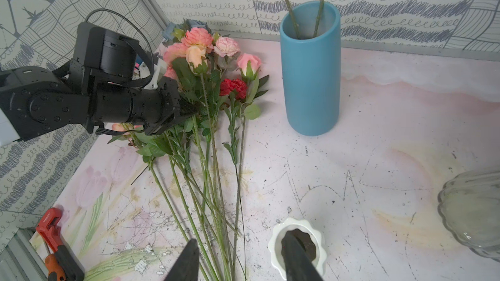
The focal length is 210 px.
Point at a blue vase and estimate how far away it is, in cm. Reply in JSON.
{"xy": [311, 56], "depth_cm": 25.7}
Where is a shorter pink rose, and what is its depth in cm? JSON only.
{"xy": [227, 46], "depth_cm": 48.8}
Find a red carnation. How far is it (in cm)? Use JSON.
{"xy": [229, 85], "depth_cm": 46.0}
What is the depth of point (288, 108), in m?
0.384
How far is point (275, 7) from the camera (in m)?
0.522
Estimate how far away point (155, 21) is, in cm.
76.1
